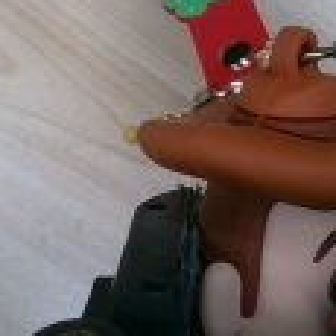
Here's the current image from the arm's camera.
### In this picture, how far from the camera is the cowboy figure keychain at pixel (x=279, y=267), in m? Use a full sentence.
The depth of the cowboy figure keychain at pixel (x=279, y=267) is 0.08 m.

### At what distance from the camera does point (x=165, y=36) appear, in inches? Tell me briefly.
From the lens, point (x=165, y=36) is about 8 in away.

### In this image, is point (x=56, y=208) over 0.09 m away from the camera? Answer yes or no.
yes

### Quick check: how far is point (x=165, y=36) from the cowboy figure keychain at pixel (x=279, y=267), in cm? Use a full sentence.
The actual distance between point (x=165, y=36) and the cowboy figure keychain at pixel (x=279, y=267) is close to 13 cm.

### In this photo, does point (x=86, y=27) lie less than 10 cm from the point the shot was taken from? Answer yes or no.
no

